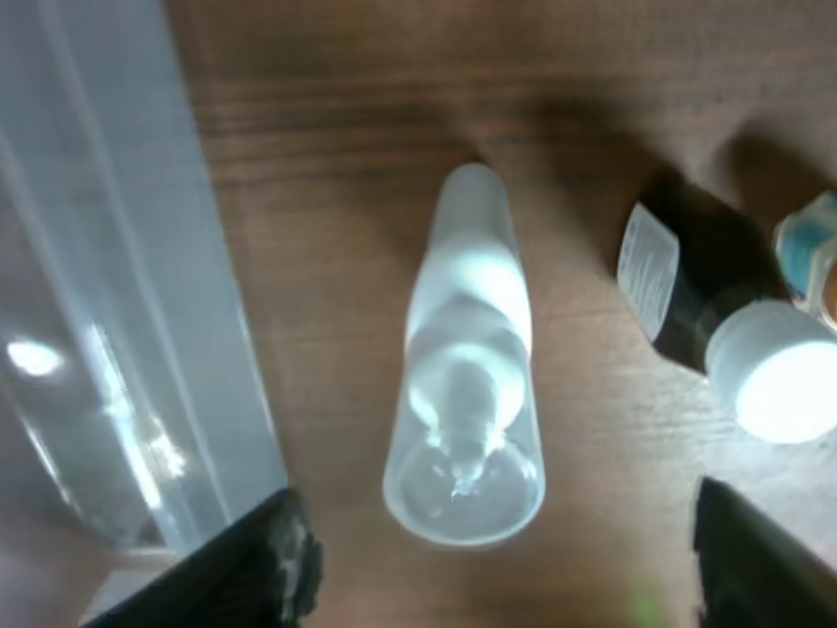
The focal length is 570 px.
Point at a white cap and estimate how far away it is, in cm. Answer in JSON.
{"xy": [783, 367], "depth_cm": 12.7}
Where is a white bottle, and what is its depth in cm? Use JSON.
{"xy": [466, 473], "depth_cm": 10.5}
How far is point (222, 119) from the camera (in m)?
0.208
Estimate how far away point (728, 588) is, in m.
0.080
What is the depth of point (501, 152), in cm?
21.5
